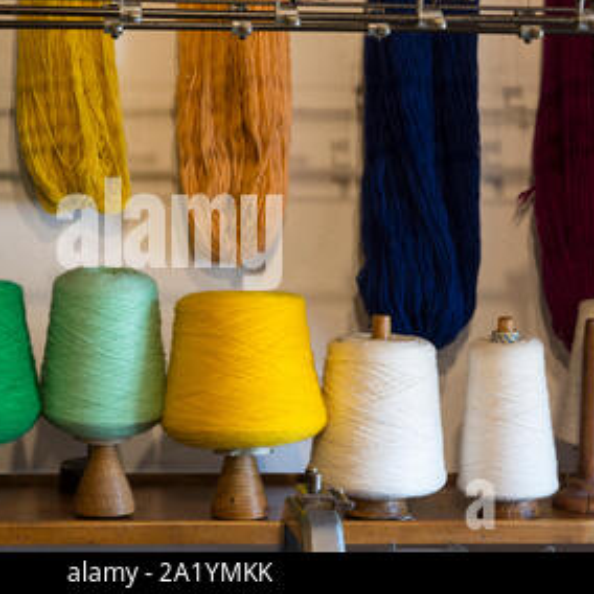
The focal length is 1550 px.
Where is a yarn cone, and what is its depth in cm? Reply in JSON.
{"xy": [381, 421], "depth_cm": 156.7}
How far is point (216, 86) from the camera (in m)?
1.739
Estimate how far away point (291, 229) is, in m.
1.794
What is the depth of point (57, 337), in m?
1.582
